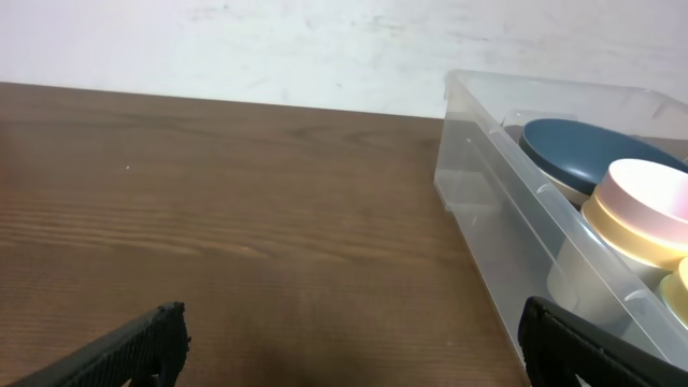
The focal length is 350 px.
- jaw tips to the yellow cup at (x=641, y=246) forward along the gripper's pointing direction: 11.6cm
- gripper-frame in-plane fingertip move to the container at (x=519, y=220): right by 12.7cm, then down by 5.8cm
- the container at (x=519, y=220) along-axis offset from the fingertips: 15.0cm
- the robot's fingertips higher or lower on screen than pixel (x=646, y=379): higher
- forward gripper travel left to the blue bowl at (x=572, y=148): 31.8cm
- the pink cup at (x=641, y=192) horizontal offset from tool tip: right by 19.5cm
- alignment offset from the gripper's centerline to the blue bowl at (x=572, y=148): right by 26.4cm, then down by 5.9cm
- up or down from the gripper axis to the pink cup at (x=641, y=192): down
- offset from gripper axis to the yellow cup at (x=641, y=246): right by 19.1cm, then down by 5.7cm
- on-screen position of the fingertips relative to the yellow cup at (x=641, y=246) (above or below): below
